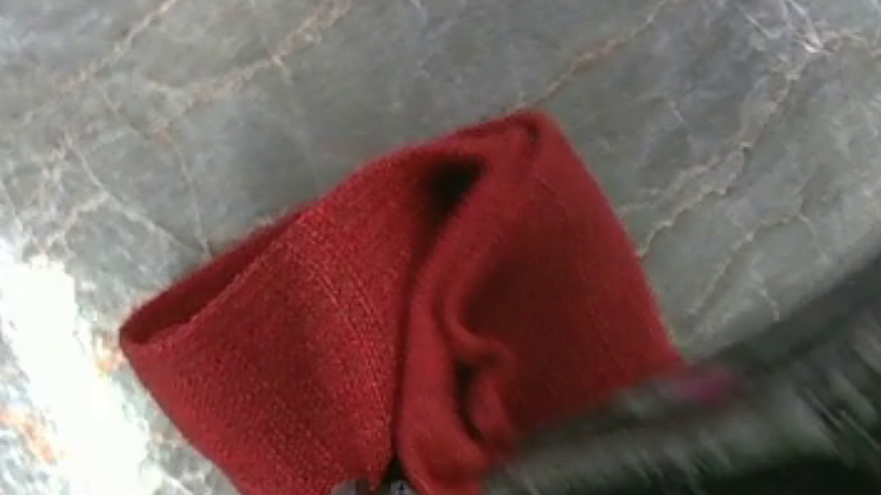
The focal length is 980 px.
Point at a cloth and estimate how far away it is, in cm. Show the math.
Pixel: (446, 307)
Opposite edges: (228, 471), (618, 223)
Span in pixels = sqrt((618 - 228)**2 + (471 - 223)**2) = 462 px
Physical span ~ 7.8 cm
Depth = focal length * physical span / span in pixels = 980 * 7.8 / 462 = 16.5 cm
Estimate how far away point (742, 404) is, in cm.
10.7
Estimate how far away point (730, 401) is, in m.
0.11
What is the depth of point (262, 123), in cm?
17.4
